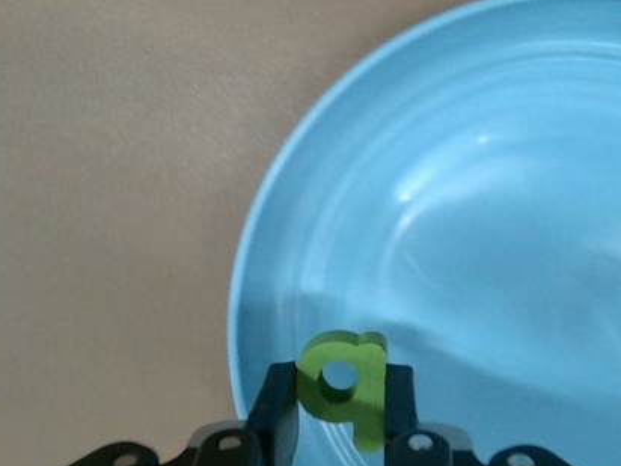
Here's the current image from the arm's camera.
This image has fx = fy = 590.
> What's the 3D distance point 469,284 to point 154,273 in metres?
about 0.108 m
> How far back from point 323,112 is point 154,273 along the optical axis in metres?
about 0.042 m
> For this image, determine the depth of point 469,284. Use metres.
about 0.183 m
> Compute the norm of the vector from point 323,112 to point 300,24. Use metres.
about 0.044 m
> Range to point 440,318 in metres?
about 0.185 m
> Between point 321,106 and point 300,24, which is further from where the shot was taken?
point 300,24
> I want to know how far point 421,92 is from the camera. Use metres.
about 0.173 m
